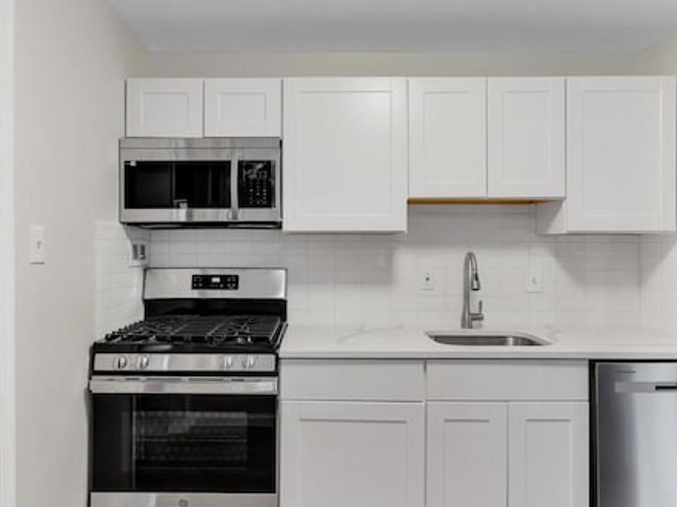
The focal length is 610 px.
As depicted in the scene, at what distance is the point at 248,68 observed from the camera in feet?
10.3

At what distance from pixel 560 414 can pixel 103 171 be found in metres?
2.11

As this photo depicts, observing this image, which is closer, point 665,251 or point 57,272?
point 57,272

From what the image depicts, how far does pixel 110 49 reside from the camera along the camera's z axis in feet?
8.39

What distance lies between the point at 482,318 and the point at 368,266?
2.06ft

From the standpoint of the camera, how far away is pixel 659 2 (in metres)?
2.54

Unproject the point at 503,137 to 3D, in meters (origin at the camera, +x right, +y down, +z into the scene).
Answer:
(0.75, -0.53, 2.77)

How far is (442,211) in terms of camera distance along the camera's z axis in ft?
10.4

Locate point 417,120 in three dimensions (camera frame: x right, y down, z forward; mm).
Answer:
(359, -606, 2765)

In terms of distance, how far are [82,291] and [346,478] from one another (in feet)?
4.18

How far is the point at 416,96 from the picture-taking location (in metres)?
2.76

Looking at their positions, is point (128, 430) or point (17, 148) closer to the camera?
point (17, 148)

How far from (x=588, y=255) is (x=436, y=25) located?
1407mm

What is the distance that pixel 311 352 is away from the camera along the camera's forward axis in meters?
2.47

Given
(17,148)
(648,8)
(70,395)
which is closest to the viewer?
(17,148)

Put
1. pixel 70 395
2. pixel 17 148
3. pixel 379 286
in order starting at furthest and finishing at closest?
pixel 379 286 → pixel 70 395 → pixel 17 148

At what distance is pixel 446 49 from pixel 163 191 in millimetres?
1594

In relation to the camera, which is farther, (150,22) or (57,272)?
(150,22)

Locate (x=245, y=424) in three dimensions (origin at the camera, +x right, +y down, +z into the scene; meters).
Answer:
(-0.37, 0.68, 2.42)

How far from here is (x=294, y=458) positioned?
8.15 feet

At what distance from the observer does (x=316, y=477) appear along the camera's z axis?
2.49 metres

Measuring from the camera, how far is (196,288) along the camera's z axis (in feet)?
10.2

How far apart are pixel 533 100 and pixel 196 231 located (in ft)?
5.79
